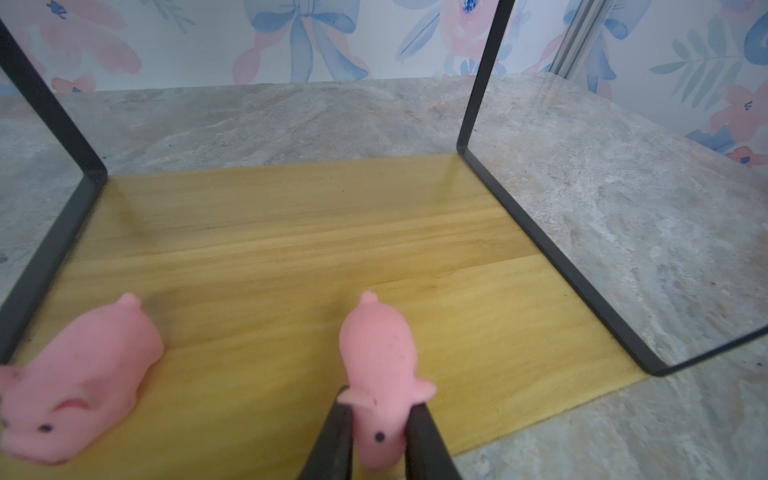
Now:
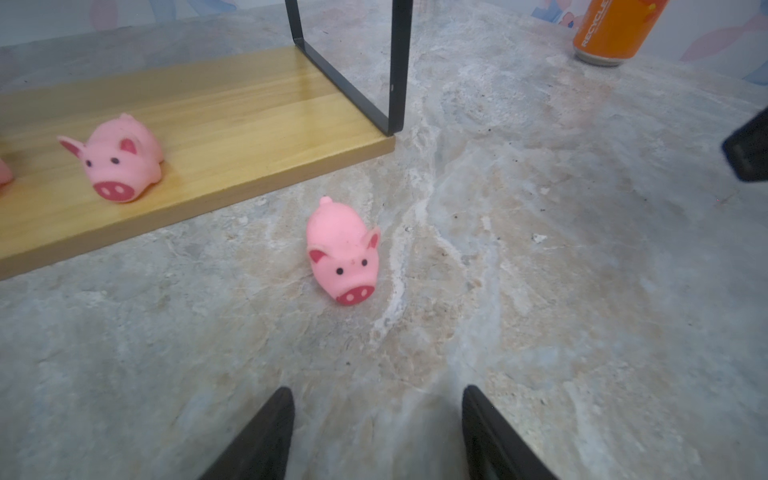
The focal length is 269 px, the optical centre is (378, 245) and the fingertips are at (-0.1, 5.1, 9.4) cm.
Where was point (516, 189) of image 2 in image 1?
out of view
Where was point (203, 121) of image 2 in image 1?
[385, 276]
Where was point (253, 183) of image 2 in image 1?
[482, 443]
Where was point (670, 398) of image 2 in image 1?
out of view
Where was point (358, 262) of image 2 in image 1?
out of view
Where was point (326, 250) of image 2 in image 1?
out of view
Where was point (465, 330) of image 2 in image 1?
out of view
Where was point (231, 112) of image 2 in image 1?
[416, 266]
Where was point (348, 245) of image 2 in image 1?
out of view
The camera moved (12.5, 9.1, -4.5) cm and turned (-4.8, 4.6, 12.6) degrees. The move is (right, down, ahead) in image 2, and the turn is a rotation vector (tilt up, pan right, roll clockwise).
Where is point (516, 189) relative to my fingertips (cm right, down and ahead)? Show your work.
In image 1: out of view, so can't triangulate
Depth ≈ 18.0 cm
Right of the camera ≈ 9.3 cm
Down from the camera ≈ -3.5 cm
Offset = (right, down, depth) − fingertips = (9.3, -3.5, 18.0) − (-0.1, 5.1, 9.4) = (9.4, -8.6, 8.6) cm
Between the fingers? no
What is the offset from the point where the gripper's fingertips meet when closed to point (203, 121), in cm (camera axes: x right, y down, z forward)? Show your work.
In image 1: (385, 276)
Lens distortion: small
Corrected for the turn = (385, 276) rotated by (4.8, -4.6, -12.6) degrees = (368, 254)
Shift in x = 368 − 203 = 165 px
Pixels from centre = 368 − 378 = -10 px
Depth = (focal length × move right − pixels from centre × move ahead) ÷ shift = (269 × 12.5 − (-10) × (-4.5)) ÷ 165 = (3362.5 − 45) ÷ 165 = 3317.5 ÷ 165 = 20.1 cm
Right of the camera ≈ -13.0 cm
Down from the camera ≈ -8.7 cm
Offset = (right, down, depth) − fingertips = (-13.0, -8.7, 20.1) − (-0.1, 5.1, 9.4) = (-12.9, -13.8, 10.7) cm
Between the fingers? no
